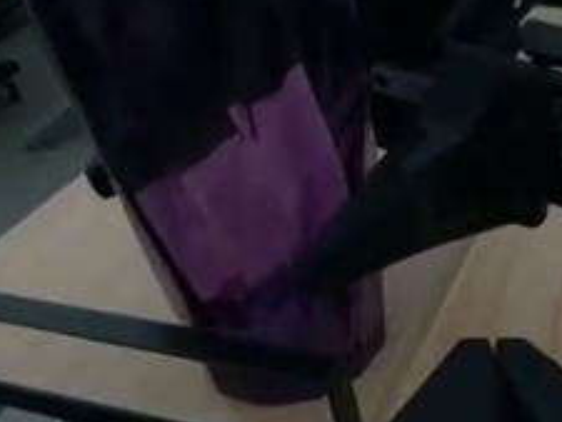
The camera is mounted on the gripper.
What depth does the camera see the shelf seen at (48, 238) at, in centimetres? 36.0 centimetres
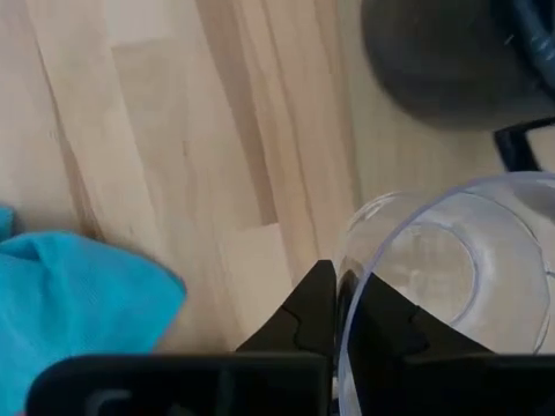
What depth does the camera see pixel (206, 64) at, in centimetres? 28.5 centimetres
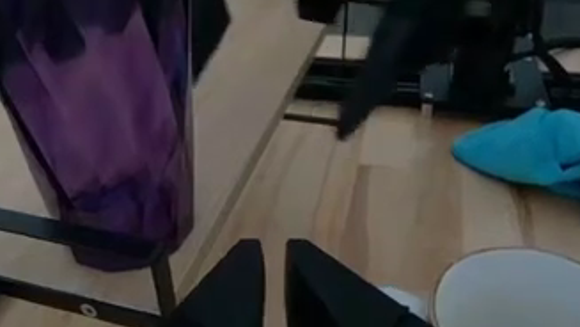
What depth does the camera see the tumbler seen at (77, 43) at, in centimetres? 17.1 centimetres
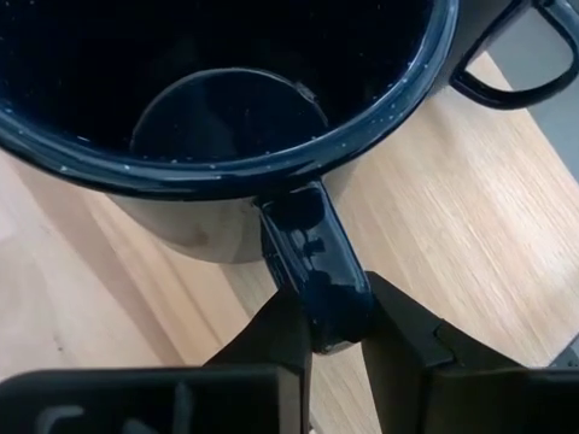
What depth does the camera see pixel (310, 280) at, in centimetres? 8.2 centimetres
